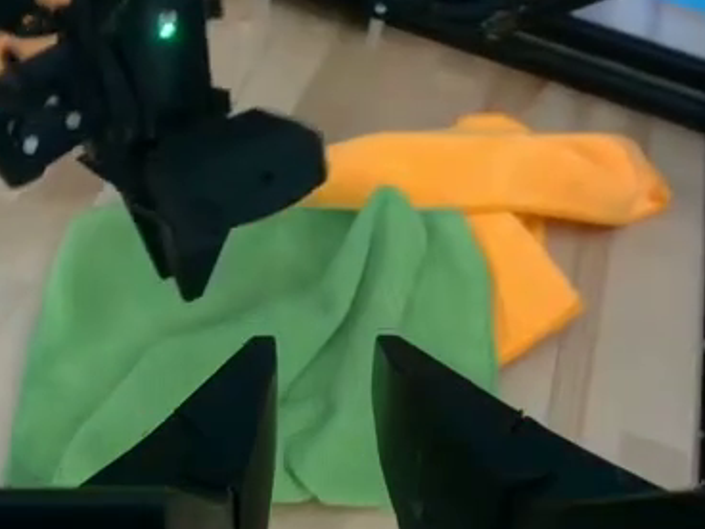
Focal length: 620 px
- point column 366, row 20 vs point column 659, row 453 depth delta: 16.3 cm
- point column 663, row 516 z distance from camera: 4.3 cm
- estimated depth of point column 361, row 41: 55.5 cm
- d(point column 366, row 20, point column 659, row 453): 41.4 cm
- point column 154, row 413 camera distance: 34.4 cm
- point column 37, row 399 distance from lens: 33.1 cm
